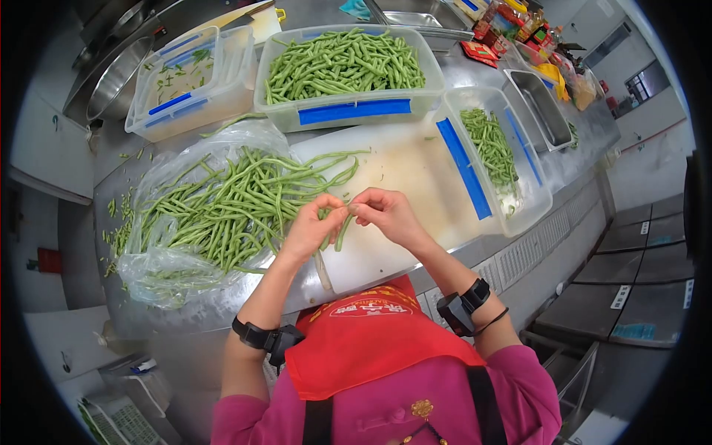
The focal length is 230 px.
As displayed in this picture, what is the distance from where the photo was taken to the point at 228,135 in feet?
1.402

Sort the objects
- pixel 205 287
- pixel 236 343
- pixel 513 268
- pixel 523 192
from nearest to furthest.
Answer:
pixel 236 343, pixel 205 287, pixel 523 192, pixel 513 268

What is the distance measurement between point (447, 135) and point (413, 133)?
0.101 meters

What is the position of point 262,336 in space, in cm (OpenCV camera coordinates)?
(-14.0, 19.2, 28.7)

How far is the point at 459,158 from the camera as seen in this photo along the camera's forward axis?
455 millimetres

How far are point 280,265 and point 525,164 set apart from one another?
0.647m

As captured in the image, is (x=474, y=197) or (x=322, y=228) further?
(x=474, y=197)

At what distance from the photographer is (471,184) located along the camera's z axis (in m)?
0.445

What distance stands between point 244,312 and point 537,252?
80.52 inches

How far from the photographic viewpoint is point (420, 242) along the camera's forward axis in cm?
31.2

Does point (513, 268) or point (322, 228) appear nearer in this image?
point (322, 228)

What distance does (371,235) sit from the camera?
1.542 feet

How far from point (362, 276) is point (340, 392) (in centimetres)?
30.3

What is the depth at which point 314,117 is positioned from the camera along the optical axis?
437 mm

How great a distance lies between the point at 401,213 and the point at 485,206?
242 mm

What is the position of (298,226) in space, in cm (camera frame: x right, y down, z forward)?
(-7.9, 2.4, 31.7)

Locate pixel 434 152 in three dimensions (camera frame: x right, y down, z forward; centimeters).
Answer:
(19.8, -14.1, 53.2)

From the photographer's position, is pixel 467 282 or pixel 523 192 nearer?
pixel 467 282

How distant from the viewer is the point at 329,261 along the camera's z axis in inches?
18.38

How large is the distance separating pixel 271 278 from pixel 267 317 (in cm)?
6.3

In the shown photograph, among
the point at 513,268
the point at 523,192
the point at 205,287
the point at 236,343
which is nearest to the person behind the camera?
the point at 236,343

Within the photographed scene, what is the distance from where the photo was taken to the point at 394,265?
0.484 m

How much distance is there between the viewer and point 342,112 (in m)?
0.441
